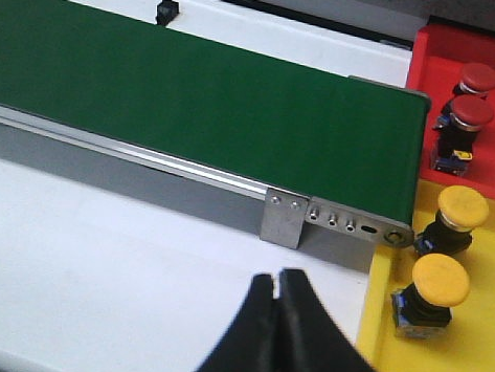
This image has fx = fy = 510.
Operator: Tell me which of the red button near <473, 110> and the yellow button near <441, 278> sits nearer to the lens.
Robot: the yellow button
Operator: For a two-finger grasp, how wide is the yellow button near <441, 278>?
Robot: 36 millimeters
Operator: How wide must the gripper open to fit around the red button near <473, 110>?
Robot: 36 millimeters
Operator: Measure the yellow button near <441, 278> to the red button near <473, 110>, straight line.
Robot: 181 millimeters
